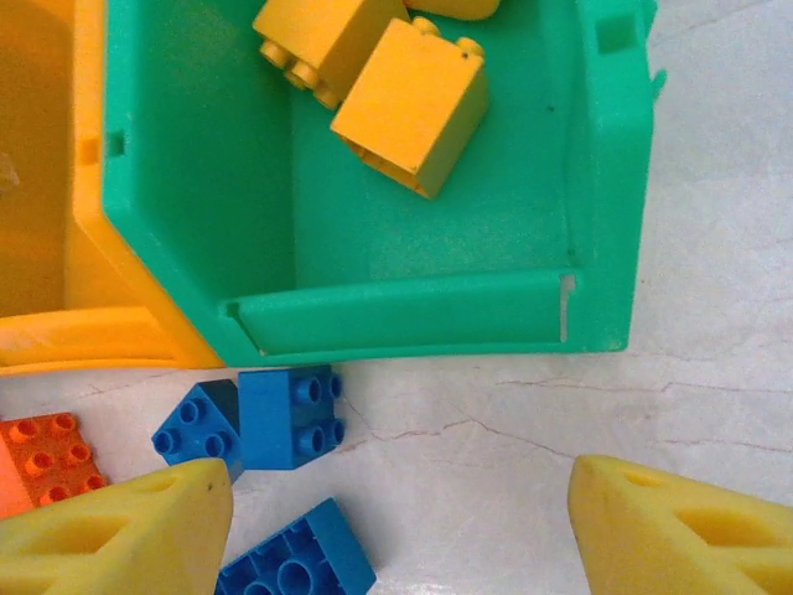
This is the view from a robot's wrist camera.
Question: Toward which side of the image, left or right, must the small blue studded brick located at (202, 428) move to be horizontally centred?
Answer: Right.

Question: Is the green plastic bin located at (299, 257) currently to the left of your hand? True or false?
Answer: True.

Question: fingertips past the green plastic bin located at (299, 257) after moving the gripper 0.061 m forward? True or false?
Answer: False.

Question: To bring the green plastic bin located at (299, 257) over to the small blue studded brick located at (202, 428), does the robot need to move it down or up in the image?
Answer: Down.

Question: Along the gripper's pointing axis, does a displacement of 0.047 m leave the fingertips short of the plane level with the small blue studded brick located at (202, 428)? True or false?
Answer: True.

